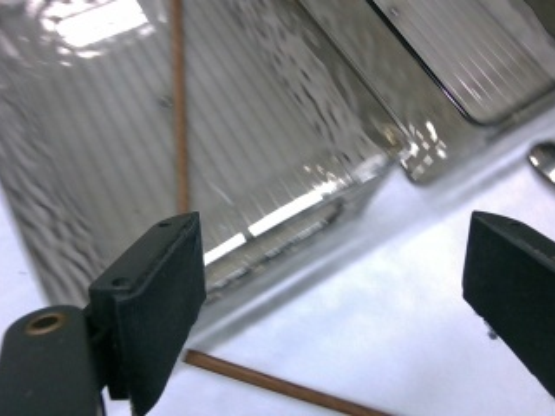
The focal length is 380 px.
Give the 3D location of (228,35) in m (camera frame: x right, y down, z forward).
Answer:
(-0.035, -0.124, 0.273)

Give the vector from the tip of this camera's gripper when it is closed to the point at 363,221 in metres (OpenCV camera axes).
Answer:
(0.035, 0.000, 0.116)

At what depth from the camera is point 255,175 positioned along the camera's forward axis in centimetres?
23.6

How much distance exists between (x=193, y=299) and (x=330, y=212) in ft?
0.32

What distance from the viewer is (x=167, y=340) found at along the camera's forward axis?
0.260ft

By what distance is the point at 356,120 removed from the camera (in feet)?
0.63

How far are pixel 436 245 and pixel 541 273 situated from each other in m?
0.16

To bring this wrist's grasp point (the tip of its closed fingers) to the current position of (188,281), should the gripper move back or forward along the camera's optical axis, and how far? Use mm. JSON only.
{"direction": "back", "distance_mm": 23}

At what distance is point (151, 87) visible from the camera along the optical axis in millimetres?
257

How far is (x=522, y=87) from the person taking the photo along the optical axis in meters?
0.26

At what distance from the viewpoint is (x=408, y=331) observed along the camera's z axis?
8.14 inches

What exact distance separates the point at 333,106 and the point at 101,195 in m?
0.15

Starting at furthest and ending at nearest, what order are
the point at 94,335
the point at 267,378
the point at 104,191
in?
the point at 104,191 → the point at 267,378 → the point at 94,335

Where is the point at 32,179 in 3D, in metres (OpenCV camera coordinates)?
(-0.114, -0.013, 0.184)

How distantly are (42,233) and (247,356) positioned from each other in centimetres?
11.3

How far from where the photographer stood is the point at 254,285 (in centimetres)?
21.4

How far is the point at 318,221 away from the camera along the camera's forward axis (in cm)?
17.6

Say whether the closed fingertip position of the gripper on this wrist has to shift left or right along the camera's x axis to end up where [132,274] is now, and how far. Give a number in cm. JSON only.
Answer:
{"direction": "left", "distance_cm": 4.4}

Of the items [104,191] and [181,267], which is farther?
[104,191]

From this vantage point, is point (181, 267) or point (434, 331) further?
point (434, 331)

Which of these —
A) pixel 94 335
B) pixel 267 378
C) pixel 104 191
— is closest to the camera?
pixel 94 335

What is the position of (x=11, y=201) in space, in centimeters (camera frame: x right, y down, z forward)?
(-10.0, -0.2, 14.9)

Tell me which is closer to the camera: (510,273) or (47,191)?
(510,273)

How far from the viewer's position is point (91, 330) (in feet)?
0.22

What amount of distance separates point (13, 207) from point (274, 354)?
13.7cm

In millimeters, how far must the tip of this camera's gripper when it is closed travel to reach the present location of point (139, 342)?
64

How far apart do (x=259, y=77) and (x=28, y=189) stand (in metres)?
0.15
